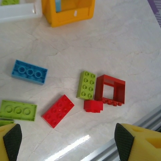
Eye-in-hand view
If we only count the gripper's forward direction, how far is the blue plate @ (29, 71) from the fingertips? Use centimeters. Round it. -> ~17 cm
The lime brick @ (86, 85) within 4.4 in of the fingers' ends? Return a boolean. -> false
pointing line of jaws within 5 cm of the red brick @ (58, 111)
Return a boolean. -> false
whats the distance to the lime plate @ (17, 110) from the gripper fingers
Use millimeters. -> ~178 mm
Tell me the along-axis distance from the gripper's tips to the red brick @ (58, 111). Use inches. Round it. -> ~6 in
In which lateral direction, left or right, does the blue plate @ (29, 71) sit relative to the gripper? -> left
